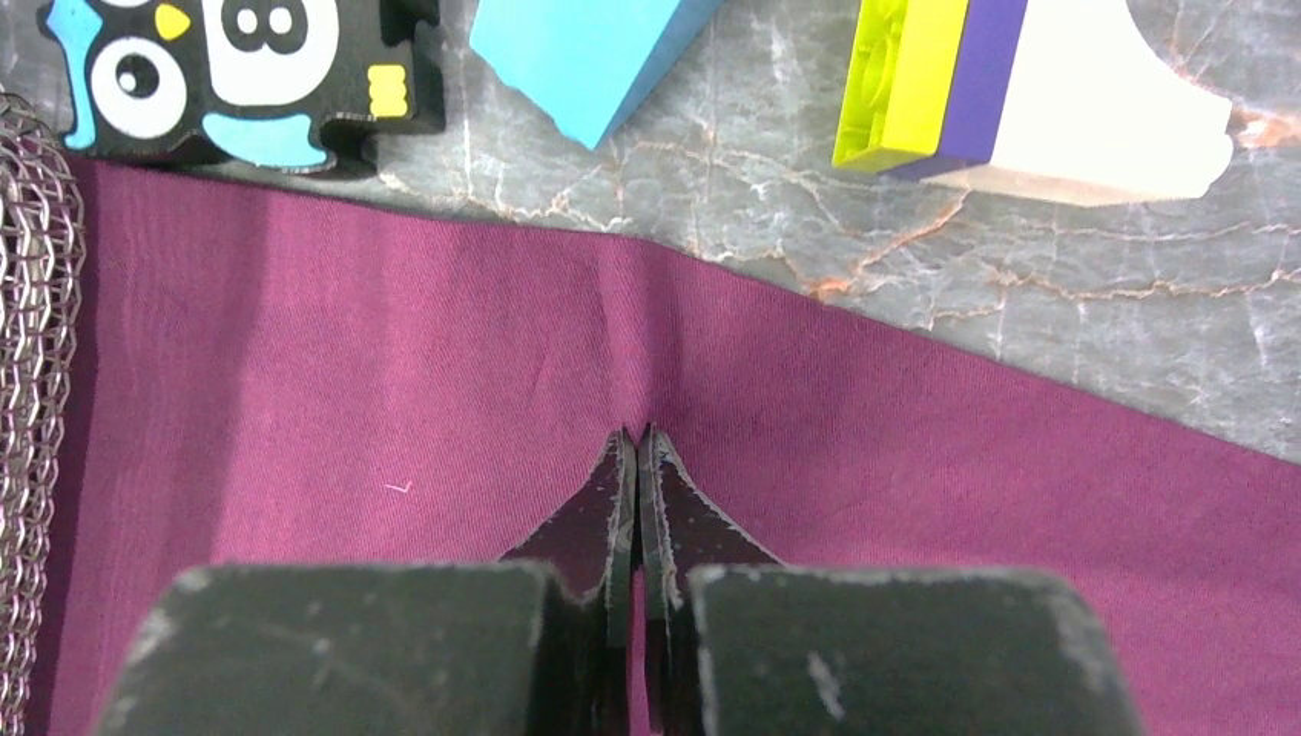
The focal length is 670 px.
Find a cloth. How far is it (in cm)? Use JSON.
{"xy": [364, 371], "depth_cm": 14.9}
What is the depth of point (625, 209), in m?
0.145
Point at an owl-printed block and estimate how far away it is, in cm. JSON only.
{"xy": [260, 83], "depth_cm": 12.5}
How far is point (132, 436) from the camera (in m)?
0.153
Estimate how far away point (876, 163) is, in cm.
13.0
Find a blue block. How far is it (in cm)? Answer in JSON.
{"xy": [585, 54], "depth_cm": 11.6}
